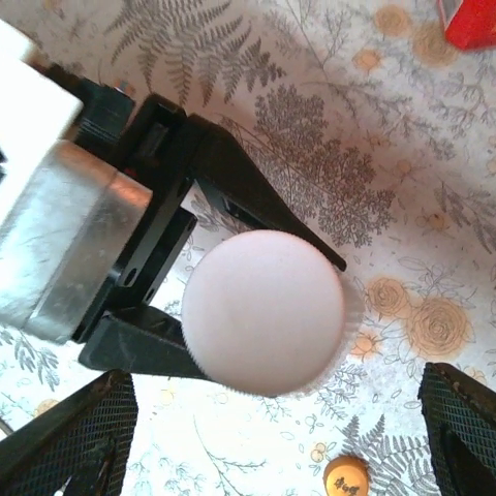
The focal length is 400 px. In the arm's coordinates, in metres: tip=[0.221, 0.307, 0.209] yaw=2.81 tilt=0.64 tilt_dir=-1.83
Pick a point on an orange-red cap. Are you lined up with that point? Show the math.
Orange-red cap: at (348, 477)
Where the gripper would land, going straight down: (278, 386)
Error right in the image ≈ 0.038 m
Error up in the image ≈ -0.088 m
Image right, in the arm's axes = (cos(yaw), sin(yaw)) = (cos(2.81), sin(2.81)) = (-0.946, 0.326)
Image up, in the arm's axes = (-sin(yaw), cos(yaw)) = (-0.326, -0.946)
Move = error right * image right + error up * image up = 0.038 * (-0.946, 0.326) + (-0.088) * (-0.326, -0.946) = (-0.007, 0.096) m
New position = tip + move = (0.221, 0.307) + (-0.007, 0.096) = (0.214, 0.403) m
Distance to move = sqrt((-0.007)^2 + 0.096^2) = 0.096 m
Lined up (within 0.02 m)? 0.096 >= 0.02, so no
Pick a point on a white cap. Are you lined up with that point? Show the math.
White cap: at (265, 310)
Where the gripper would land, going straight down: (278, 386)
Error right in the image ≈ -0.002 m
Error up in the image ≈ 0.018 m
Image right, in the arm's axes = (cos(yaw), sin(yaw)) = (cos(2.81), sin(2.81)) = (-0.946, 0.326)
Image up, in the arm's axes = (-sin(yaw), cos(yaw)) = (-0.326, -0.946)
Move = error right * image right + error up * image up = -0.002 * (-0.946, 0.326) + 0.018 * (-0.326, -0.946) = (-0.004, -0.018) m
New position = tip + move = (0.221, 0.307) + (-0.004, -0.018) = (0.217, 0.289) m
Distance to move = sqrt((-0.004)^2 + (-0.018)^2) = 0.018 m
Lined up (within 0.02 m)? 0.018 < 0.02, so yes
